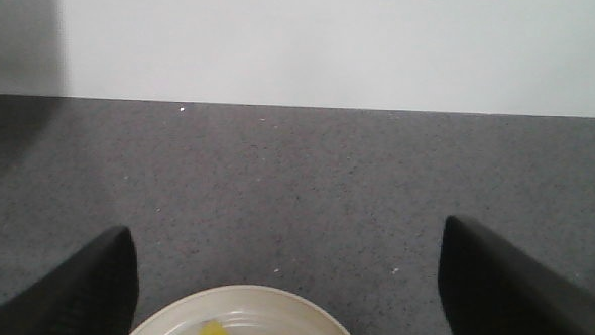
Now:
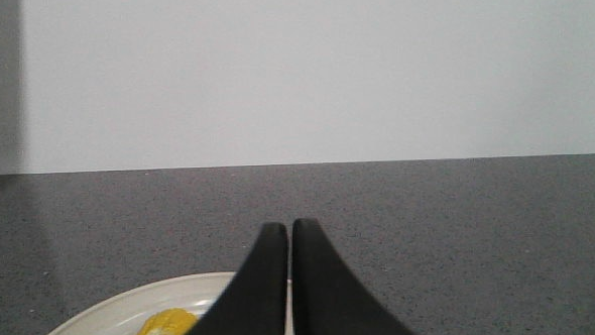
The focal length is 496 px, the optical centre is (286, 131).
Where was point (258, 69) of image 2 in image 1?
[294, 16]
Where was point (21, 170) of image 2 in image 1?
[62, 92]
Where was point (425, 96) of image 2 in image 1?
[463, 54]
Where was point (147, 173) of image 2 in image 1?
[182, 107]
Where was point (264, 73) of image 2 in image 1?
[300, 20]
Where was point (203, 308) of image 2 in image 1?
[236, 315]
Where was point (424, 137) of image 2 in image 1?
[453, 92]
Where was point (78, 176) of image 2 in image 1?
[117, 105]
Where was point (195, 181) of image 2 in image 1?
[227, 125]
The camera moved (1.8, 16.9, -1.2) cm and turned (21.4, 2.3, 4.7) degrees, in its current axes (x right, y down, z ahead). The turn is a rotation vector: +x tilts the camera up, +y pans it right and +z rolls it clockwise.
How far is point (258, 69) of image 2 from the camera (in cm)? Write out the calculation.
In image 1: (294, 16)
Lens distortion: small
Corrected for the turn = (294, 16) rotated by (-21.4, -2.3, -4.7) degrees = (272, 204)
Disparity in y = 204 - 69 = 135 px
Pixels from centre = 204 - 131 = 73 px
Depth = (focal length * move down - pixels from centre * move ahead) / disparity = (496 * 16.9 - 73 * (-1.2)) / 135 = (8382.4 - (-87.6)) / 135 = 8470 / 135 = 62.7 cm
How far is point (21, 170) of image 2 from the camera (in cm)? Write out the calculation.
In image 1: (62, 92)
Lens distortion: small
Corrected for the turn = (62, 92) rotated by (-21.4, -2.3, -4.7) degrees = (31, 304)
Disparity in y = 304 - 170 = 134 px
Pixels from centre = 304 - 131 = 173 px
Depth = (focal length * move down - pixels from centre * move ahead) / disparity = (496 * 16.9 - 173 * (-1.2)) / 134 = (8382.4 - (-207.6)) / 134 = 8590 / 134 = 64.1 cm
